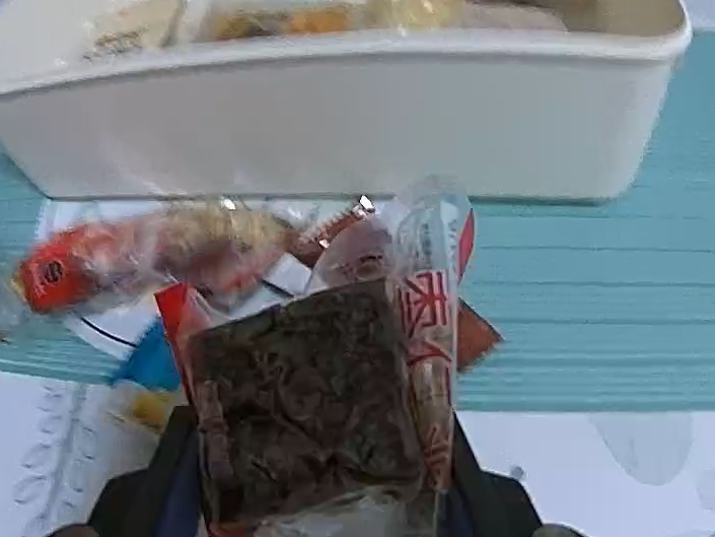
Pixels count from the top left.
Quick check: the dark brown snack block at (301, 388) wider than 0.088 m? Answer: no
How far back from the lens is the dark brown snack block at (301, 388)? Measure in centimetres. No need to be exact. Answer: about 11 cm
